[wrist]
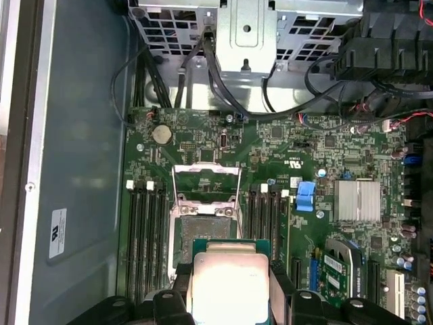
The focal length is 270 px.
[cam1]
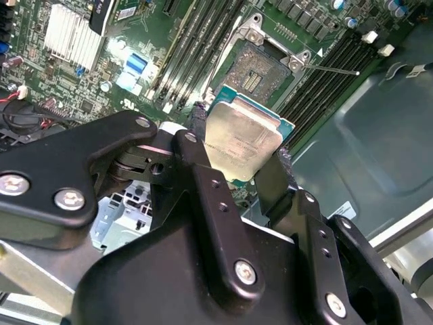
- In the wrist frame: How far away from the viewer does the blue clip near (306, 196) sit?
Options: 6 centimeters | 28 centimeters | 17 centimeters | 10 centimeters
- 28 centimeters
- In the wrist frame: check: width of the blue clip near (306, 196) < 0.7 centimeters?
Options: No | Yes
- No
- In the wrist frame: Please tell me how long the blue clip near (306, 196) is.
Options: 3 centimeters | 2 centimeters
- 3 centimeters
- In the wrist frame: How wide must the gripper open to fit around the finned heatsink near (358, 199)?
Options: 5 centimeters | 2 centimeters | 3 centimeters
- 5 centimeters
